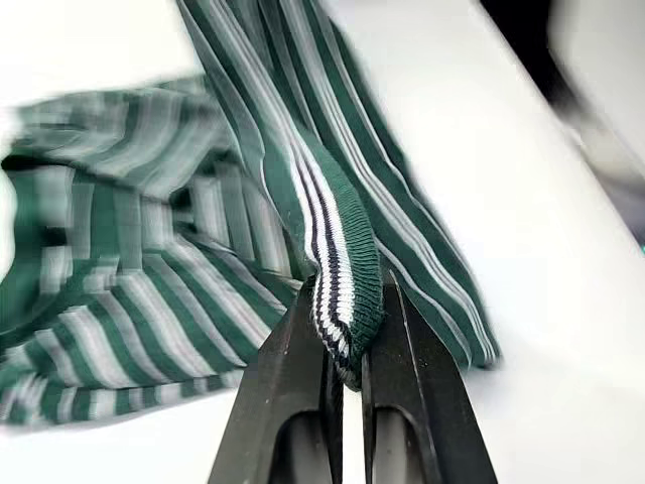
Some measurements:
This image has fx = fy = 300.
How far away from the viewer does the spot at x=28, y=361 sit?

183 millimeters

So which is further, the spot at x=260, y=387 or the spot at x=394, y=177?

the spot at x=394, y=177

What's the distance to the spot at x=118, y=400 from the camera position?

189 millimeters

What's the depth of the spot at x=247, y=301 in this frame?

183 millimeters

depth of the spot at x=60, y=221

202 millimeters

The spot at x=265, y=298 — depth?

184 millimeters

